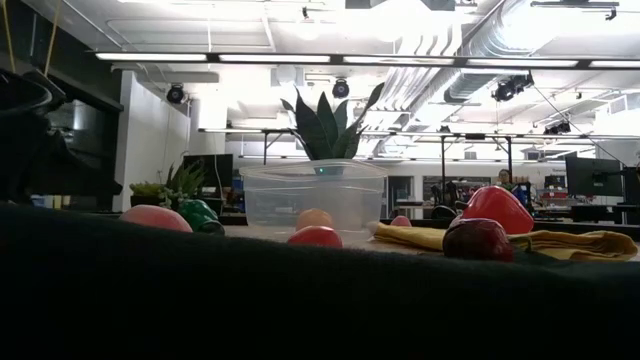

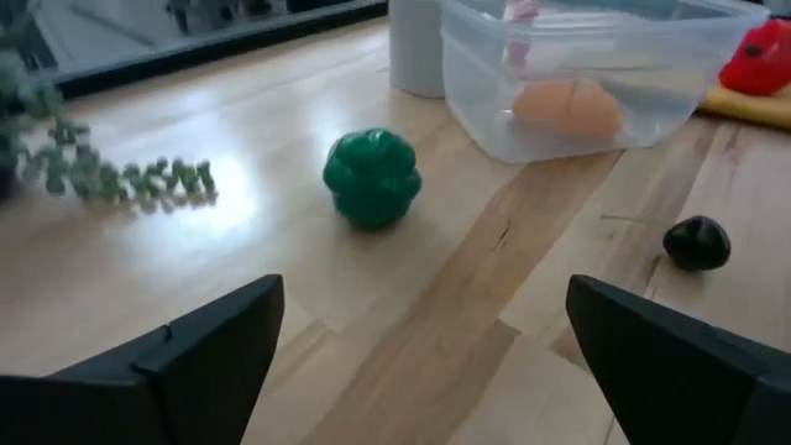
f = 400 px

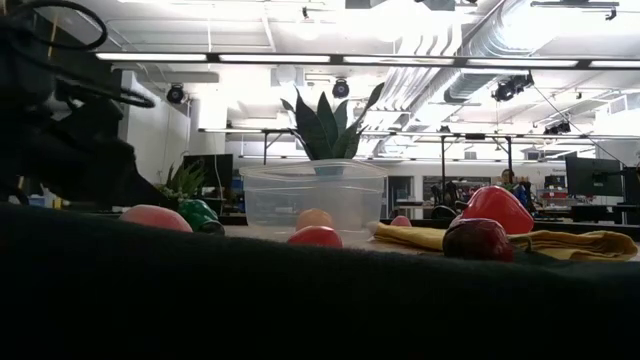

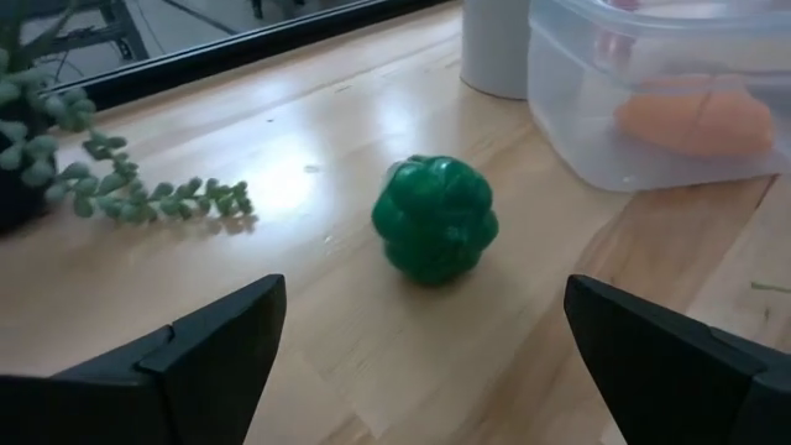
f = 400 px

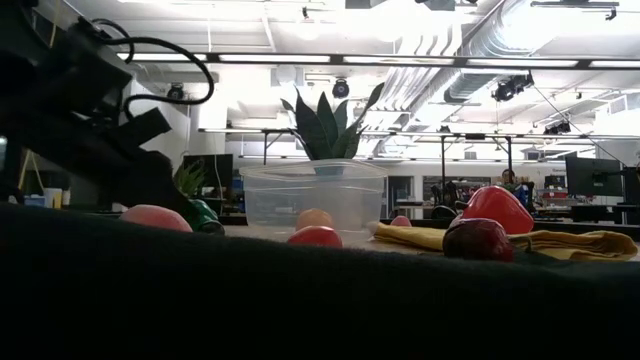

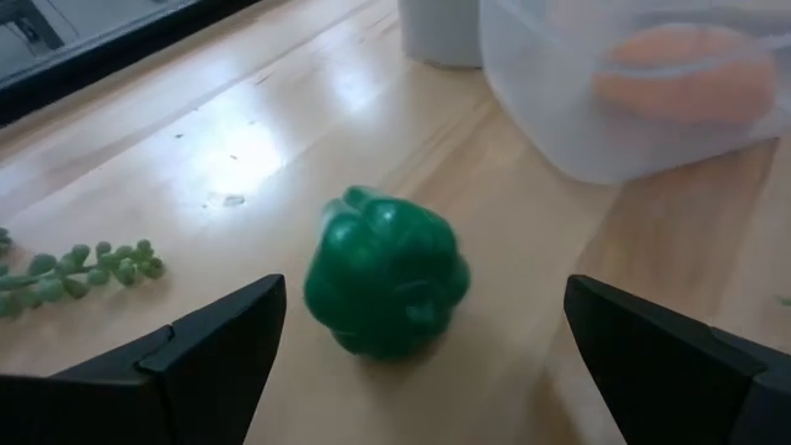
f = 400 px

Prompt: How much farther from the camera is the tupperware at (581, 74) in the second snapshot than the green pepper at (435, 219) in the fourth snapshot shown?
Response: 7.6 centimetres

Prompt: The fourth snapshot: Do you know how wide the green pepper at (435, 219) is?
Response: 4.3 centimetres

